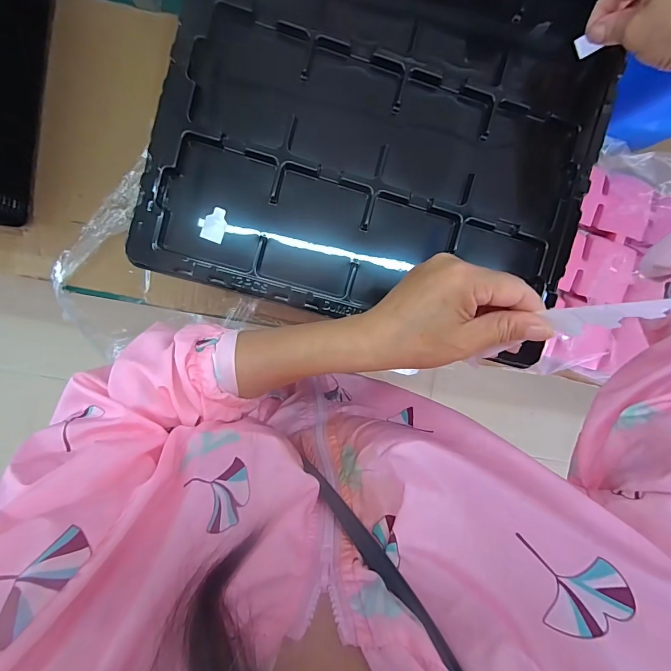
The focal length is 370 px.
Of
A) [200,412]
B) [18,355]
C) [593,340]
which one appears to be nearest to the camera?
[200,412]

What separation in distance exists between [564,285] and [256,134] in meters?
0.51

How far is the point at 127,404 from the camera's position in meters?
0.25

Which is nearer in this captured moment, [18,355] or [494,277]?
[494,277]

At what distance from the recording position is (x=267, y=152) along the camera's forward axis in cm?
30.6

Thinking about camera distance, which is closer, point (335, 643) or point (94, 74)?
point (335, 643)

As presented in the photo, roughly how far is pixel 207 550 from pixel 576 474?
0.27 meters

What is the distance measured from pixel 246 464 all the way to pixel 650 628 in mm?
211

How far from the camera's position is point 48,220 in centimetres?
55.0

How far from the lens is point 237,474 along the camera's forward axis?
9.01 inches

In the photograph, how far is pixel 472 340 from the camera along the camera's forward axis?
0.738ft

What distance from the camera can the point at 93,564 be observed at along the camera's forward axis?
6.60 inches

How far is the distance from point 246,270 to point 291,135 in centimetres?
12.0

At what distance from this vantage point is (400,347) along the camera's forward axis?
224mm

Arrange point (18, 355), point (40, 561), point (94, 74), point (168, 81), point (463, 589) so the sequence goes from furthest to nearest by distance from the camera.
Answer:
point (18, 355) → point (94, 74) → point (168, 81) → point (463, 589) → point (40, 561)

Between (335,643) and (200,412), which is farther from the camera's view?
(200,412)

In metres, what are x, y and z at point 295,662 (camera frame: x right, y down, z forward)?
(-0.017, 0.136, 0.156)

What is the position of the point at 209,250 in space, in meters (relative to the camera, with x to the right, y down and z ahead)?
(-0.107, -0.072, 0.316)

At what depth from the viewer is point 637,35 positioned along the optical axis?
26.4 cm

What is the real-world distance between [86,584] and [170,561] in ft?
0.11

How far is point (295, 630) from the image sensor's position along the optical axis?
0.17 meters

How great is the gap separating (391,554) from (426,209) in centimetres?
26.9

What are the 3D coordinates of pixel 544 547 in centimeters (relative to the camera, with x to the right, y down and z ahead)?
(10.9, 11.0, 19.5)
